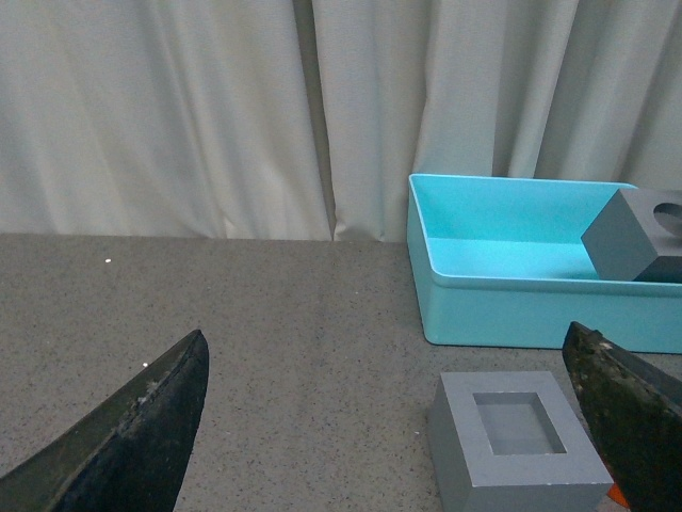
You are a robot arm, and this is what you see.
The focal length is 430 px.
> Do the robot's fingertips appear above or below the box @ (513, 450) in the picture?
above
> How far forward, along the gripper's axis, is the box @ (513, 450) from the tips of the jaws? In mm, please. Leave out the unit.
110
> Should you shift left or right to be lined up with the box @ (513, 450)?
right
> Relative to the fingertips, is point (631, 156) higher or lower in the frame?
higher
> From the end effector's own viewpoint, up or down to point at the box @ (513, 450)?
down
